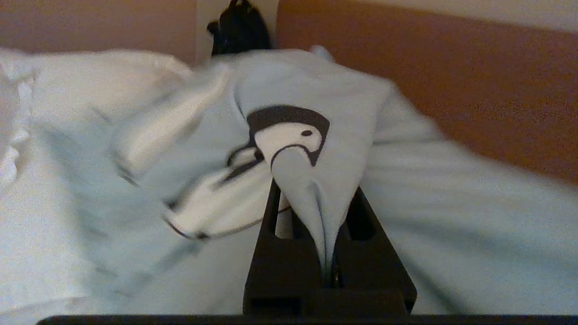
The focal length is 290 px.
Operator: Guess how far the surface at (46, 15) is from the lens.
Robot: 148.7 centimetres
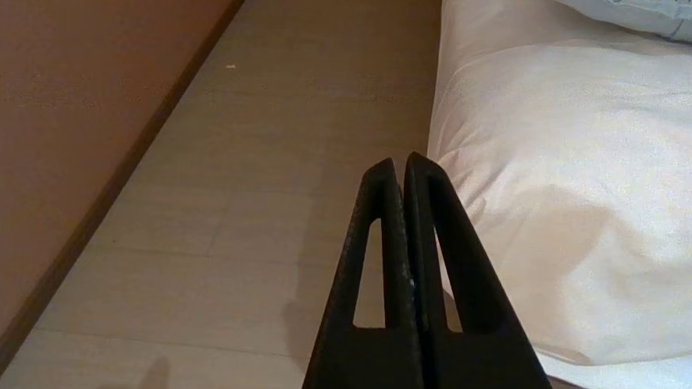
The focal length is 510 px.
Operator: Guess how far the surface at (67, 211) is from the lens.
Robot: 101.2 centimetres
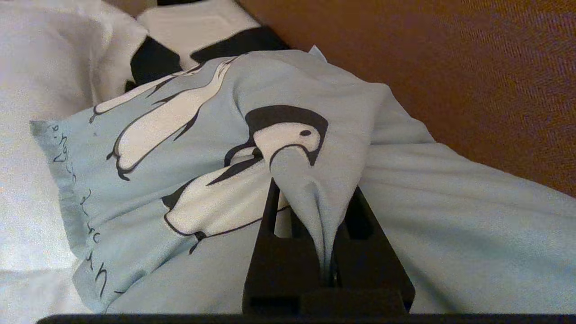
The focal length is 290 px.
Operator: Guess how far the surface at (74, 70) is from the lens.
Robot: 69.8 centimetres
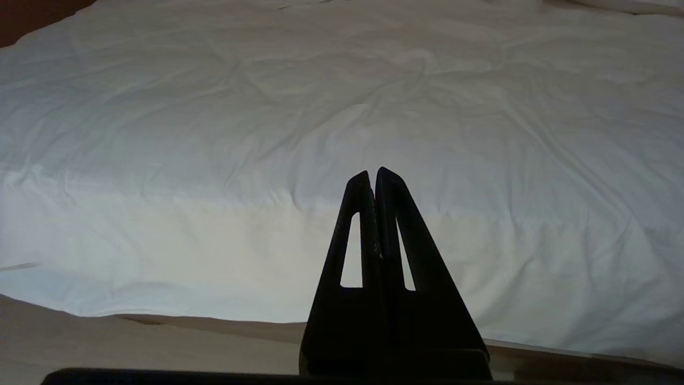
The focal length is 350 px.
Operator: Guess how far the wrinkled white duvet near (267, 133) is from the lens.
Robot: 42.2 centimetres
